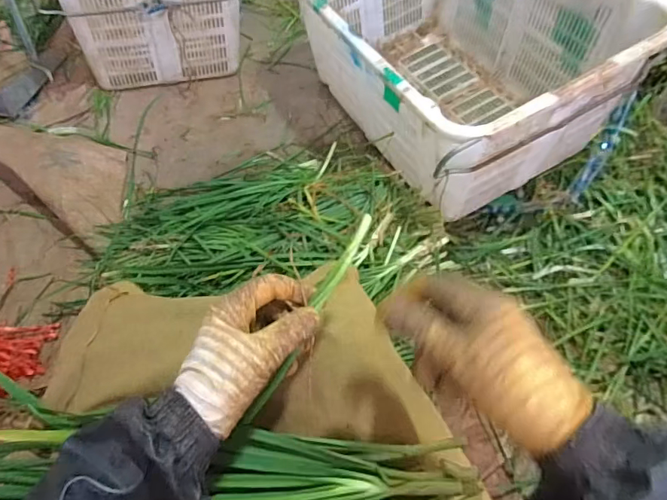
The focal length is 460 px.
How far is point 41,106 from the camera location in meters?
1.120

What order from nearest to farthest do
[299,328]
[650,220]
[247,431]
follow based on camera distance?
[299,328] < [247,431] < [650,220]

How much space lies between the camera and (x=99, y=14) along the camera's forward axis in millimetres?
978

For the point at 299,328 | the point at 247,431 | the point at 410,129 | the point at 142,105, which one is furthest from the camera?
the point at 142,105

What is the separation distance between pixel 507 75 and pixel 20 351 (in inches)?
48.94

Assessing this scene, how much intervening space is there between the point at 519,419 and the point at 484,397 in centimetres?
2.0

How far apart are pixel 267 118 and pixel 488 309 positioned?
3.288 feet

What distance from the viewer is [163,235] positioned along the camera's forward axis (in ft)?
2.779

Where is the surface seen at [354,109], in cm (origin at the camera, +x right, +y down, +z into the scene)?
(5.0, -35.5, 114.1)

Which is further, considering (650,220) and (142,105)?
(142,105)

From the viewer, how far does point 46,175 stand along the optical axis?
958mm

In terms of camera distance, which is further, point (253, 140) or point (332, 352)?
point (253, 140)

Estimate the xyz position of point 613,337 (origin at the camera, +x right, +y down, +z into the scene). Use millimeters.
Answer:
(501, 152, 923)

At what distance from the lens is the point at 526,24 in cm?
105.7

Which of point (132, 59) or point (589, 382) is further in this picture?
point (132, 59)

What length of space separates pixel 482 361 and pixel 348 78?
0.889 metres

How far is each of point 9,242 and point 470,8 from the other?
1245mm

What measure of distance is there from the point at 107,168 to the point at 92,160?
4.0 centimetres

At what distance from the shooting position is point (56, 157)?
3.271 ft

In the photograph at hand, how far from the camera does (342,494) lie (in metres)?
0.373

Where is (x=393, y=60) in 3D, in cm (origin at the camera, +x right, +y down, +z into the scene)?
(16.7, -54.5, 129.8)

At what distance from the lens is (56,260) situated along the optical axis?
36.31 inches

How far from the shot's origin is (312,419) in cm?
41.8
